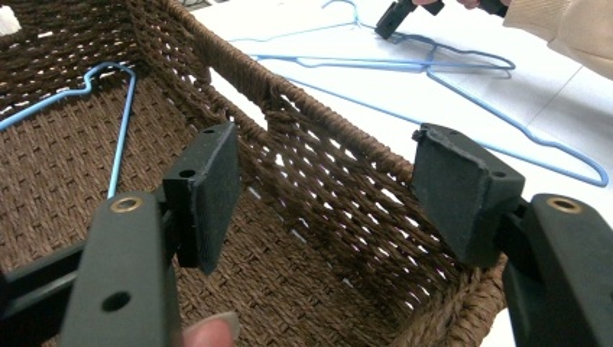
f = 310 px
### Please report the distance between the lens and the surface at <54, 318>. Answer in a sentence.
The surface at <54, 318> lies at roughly 0.064 m from the camera.

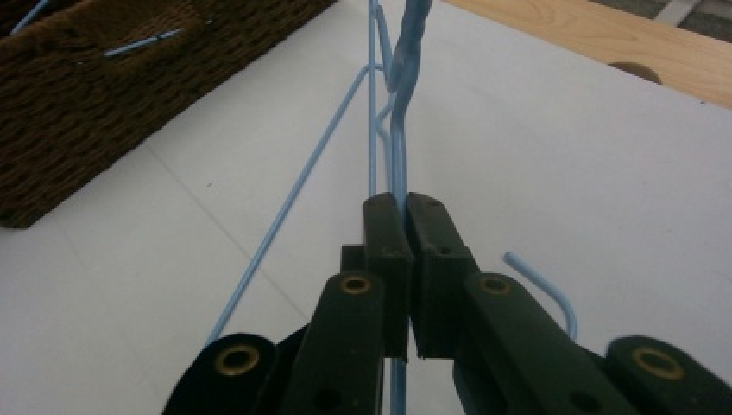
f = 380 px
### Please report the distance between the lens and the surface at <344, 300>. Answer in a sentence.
The surface at <344, 300> lies at roughly 0.067 m from the camera.

